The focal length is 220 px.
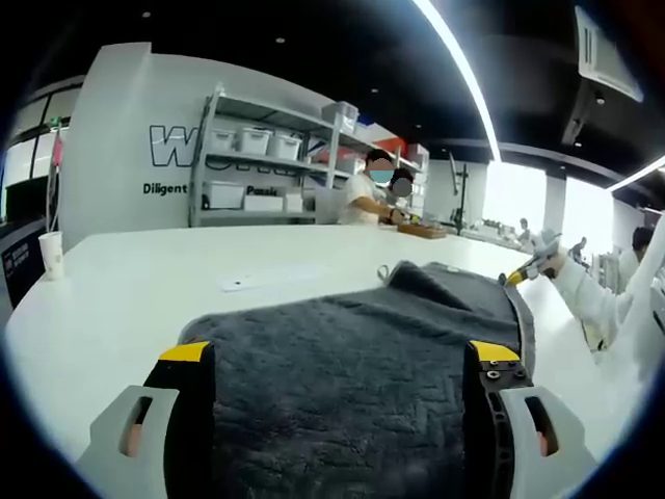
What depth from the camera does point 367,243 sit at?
2.717ft

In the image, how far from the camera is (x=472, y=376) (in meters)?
0.075

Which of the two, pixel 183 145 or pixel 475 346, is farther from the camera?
pixel 183 145

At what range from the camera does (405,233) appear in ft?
4.486

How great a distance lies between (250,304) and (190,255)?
28.3 centimetres

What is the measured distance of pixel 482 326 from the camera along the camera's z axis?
0.832 feet

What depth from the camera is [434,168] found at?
19.067 ft

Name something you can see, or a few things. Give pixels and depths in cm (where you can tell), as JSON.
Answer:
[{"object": "thin white strip", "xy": [265, 279], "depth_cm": 37.8}, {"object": "paper cup", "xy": [47, 257]}, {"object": "towel", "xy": [343, 364], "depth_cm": 18.6}]

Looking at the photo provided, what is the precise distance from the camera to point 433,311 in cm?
30.3

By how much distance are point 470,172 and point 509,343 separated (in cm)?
627.5

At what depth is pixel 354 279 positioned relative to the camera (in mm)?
439

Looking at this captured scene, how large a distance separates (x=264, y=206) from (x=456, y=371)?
2370mm

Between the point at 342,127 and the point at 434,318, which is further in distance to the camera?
the point at 342,127

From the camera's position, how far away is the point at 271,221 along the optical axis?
2.785 metres

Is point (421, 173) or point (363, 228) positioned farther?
point (421, 173)

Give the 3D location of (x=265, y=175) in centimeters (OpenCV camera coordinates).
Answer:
(-91.8, -95.2, 262.0)

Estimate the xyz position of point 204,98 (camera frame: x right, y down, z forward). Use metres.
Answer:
(-1.518, -1.726, 1.729)

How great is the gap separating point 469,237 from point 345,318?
123.80 inches
